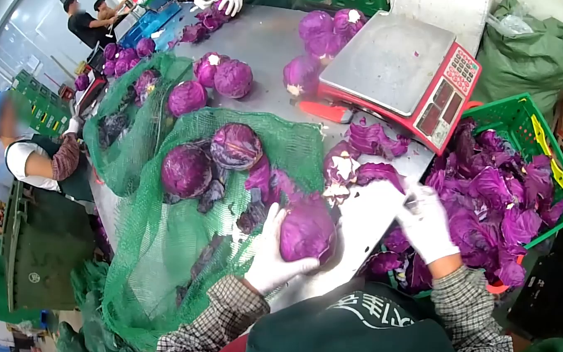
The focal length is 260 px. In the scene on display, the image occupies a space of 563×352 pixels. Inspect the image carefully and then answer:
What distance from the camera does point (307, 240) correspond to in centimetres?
40.1

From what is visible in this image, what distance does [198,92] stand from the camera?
2.325 ft

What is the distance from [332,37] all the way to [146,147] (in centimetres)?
60.4

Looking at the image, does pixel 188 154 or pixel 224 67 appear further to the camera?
pixel 224 67

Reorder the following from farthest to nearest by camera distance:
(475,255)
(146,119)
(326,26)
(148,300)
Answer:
1. (146,119)
2. (326,26)
3. (148,300)
4. (475,255)

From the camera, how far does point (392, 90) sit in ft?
1.461

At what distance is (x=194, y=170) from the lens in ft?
1.870

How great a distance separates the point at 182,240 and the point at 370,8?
137.2 cm

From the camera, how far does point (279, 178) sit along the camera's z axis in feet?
1.902

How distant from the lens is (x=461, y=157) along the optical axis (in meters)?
0.505

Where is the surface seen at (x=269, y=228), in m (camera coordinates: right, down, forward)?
(-0.022, 0.089, 0.430)

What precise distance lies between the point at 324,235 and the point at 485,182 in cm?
39.6

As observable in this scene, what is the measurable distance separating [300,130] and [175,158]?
0.297 metres

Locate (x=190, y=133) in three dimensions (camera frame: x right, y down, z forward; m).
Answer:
(-0.233, -0.105, 0.613)

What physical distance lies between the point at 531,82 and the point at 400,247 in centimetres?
107.7

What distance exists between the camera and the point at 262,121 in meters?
0.634

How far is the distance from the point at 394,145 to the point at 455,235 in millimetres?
236

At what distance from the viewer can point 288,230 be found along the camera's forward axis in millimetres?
416

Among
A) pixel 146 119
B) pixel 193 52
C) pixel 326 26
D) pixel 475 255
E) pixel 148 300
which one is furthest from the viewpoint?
pixel 193 52

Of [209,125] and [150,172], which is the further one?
[209,125]

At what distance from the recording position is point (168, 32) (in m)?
1.193

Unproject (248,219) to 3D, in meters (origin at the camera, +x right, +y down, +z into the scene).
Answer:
(-0.076, 0.098, 0.572)

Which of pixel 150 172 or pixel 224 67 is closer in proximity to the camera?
pixel 150 172
